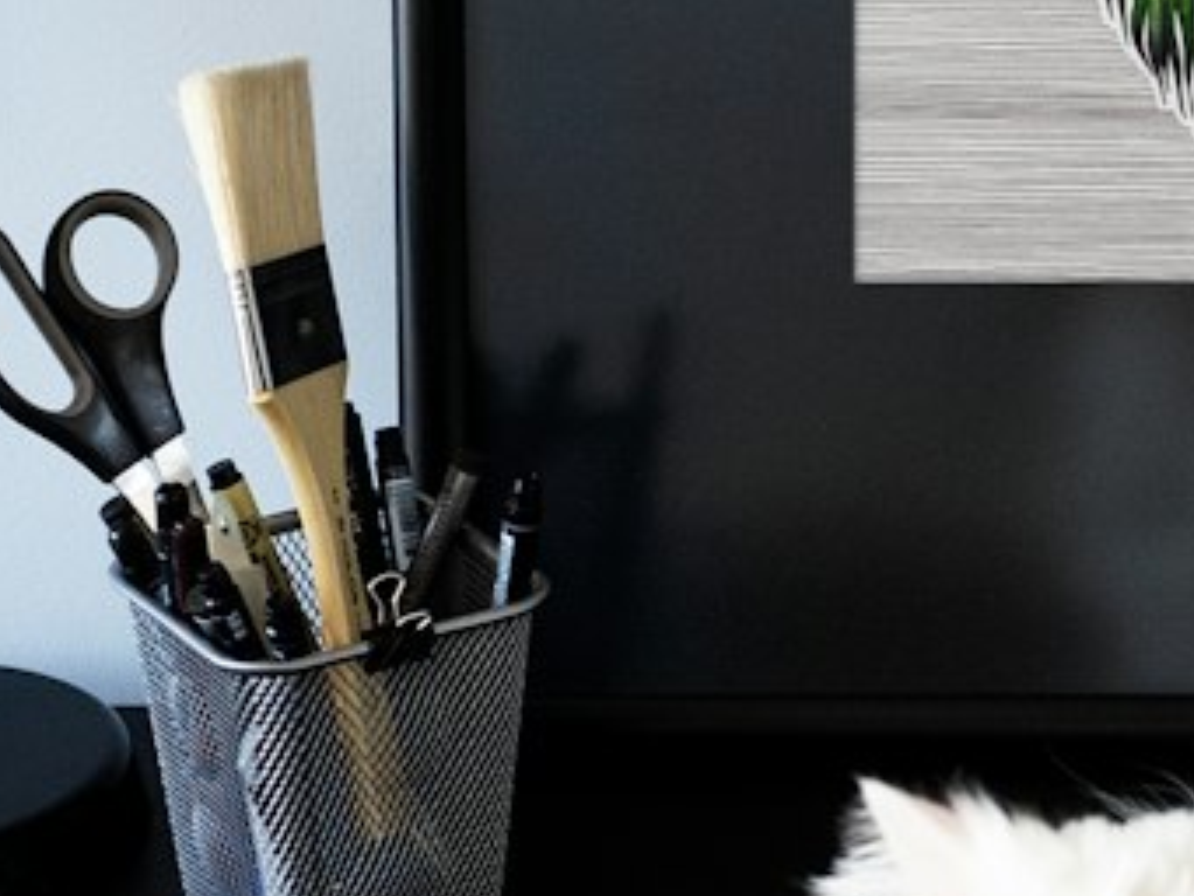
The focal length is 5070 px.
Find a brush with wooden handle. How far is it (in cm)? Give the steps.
Location: (292, 351)
Edges: (236, 71), (383, 824)
Size in pixels = √((383 - 236)² + (824 - 71)²) = 767 px
Actual size ≈ 19.0 cm
Distance from the camera = focal length × actual size / size in pixels = 5070 × 19.0 / 767 = 125.6 cm
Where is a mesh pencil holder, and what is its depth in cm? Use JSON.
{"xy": [341, 778], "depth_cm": 122.9}
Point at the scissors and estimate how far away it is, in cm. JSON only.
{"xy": [78, 344], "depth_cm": 128.9}
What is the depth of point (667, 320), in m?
1.373
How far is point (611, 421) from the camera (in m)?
1.375
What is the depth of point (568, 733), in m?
1.370
